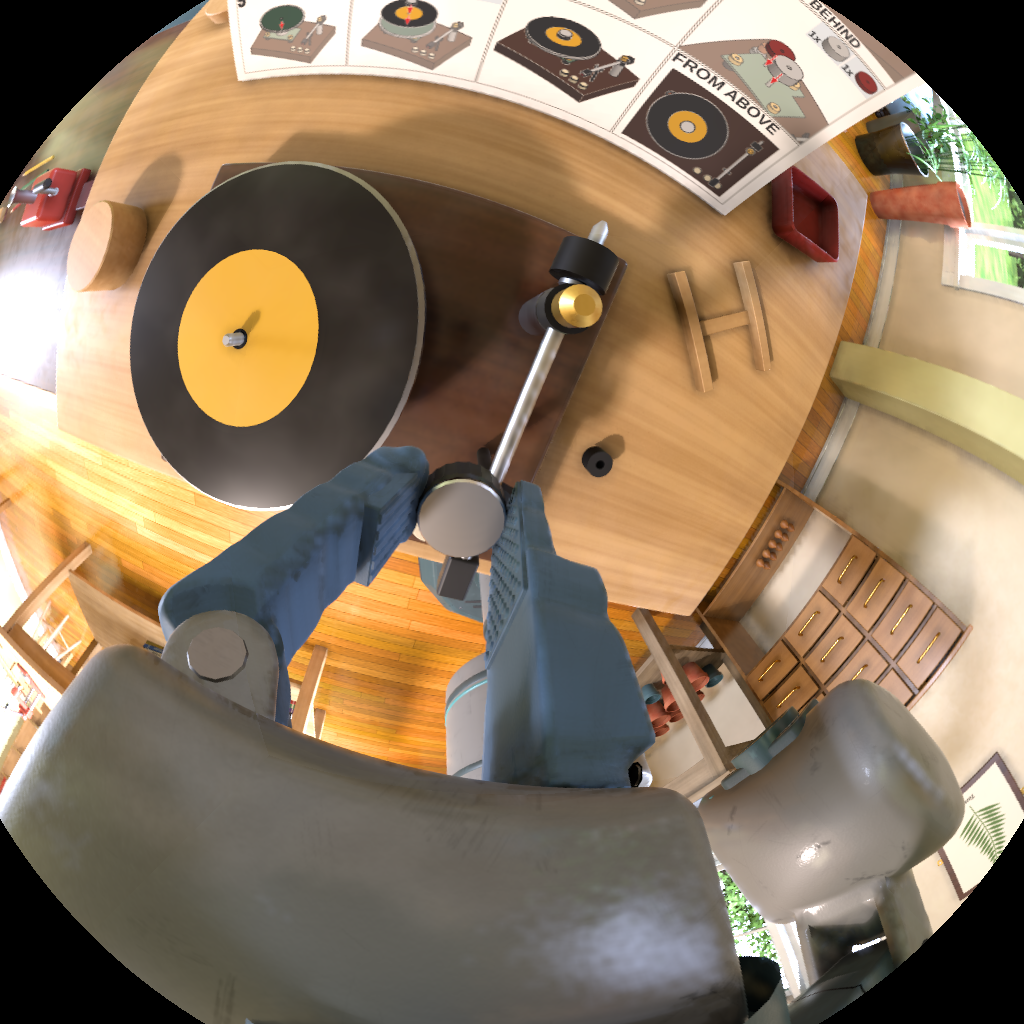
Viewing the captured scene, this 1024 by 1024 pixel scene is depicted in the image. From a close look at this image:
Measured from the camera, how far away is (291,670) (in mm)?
1446

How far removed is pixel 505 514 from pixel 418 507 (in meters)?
0.031

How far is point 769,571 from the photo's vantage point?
4.464 feet

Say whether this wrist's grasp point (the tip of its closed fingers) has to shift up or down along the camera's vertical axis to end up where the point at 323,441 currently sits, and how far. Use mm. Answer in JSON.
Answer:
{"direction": "up", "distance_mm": 33}

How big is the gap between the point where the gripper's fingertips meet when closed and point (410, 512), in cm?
3.8

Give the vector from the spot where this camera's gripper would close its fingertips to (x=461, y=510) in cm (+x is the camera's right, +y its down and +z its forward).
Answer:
(-1.4, -0.1, -2.0)

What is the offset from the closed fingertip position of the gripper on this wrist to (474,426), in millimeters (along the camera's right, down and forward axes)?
(-18, -51, 62)

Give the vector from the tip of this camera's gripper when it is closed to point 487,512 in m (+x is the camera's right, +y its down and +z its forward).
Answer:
(-0.005, 0.000, -0.019)

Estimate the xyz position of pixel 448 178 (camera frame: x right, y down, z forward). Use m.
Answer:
(-0.042, -0.219, 0.161)

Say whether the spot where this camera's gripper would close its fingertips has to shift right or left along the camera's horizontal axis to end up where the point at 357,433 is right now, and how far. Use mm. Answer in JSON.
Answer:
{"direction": "left", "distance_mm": 66}

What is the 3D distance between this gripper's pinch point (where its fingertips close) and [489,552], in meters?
0.108

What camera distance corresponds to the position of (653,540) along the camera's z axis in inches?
12.33

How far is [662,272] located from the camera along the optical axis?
206 mm

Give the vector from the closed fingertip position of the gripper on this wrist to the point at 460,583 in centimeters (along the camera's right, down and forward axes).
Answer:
(-2.2, 3.6, 3.5)

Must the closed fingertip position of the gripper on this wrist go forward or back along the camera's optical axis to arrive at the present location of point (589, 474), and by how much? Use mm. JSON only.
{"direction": "forward", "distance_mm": 130}

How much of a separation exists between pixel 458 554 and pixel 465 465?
3.3 centimetres

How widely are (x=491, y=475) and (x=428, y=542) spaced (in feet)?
0.111

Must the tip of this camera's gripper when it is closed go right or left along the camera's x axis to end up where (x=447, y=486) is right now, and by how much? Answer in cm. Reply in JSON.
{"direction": "left", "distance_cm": 1.8}

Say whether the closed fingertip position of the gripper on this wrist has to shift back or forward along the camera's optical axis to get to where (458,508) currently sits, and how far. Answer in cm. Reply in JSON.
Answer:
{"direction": "back", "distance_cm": 2.1}

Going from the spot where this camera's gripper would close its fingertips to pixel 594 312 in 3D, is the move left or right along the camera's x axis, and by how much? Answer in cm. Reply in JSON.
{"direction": "right", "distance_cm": 3.3}
